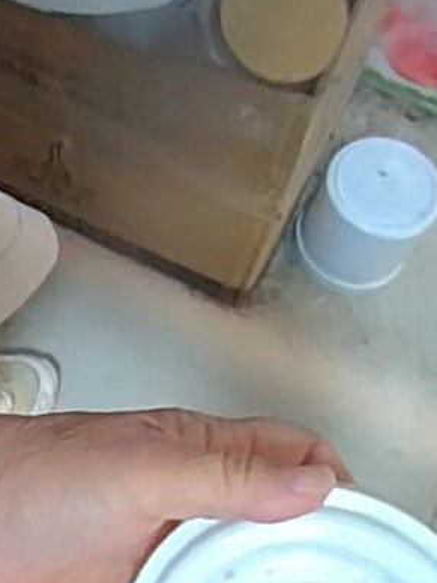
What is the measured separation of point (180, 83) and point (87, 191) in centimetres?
22.8

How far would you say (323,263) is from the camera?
36.70 inches

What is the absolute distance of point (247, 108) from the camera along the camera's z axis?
610 millimetres

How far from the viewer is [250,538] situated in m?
0.271

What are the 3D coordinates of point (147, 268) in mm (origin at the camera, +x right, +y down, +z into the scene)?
(-76, -25, 919)

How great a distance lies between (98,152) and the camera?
742 millimetres

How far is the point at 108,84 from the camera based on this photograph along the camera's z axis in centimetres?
64.7

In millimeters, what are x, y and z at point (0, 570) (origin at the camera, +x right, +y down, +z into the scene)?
(-66, 83, 261)

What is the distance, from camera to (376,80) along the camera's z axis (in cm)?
103.8

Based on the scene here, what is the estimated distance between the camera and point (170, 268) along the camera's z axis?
36.22 inches

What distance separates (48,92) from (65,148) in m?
0.079

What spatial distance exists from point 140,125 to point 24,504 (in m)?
0.465

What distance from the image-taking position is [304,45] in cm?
59.0

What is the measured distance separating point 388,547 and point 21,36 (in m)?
0.502

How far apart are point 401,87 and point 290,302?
0.302m

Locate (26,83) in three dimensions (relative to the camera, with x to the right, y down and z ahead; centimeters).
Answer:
(-15.9, -17.3, 70.1)

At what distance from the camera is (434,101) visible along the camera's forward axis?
3.360 feet

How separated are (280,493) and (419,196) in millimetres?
625
